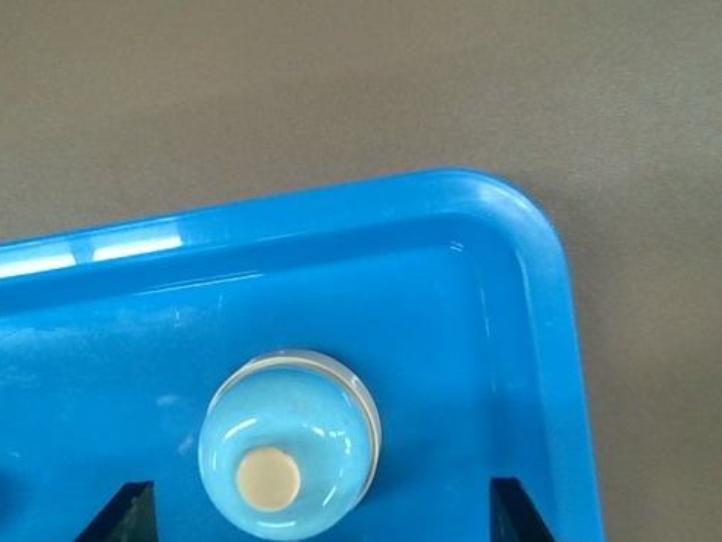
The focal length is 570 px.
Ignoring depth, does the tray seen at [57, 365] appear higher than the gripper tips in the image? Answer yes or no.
Yes.
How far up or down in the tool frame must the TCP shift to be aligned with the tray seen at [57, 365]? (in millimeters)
Up: 21 millimeters.
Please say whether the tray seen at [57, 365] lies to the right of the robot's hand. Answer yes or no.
No.
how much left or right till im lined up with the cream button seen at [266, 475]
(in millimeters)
Left: 18 millimeters.
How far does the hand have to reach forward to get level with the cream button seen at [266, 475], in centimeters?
About 0.8 centimeters.
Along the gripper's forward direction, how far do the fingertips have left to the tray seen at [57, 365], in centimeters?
About 6.1 centimeters.
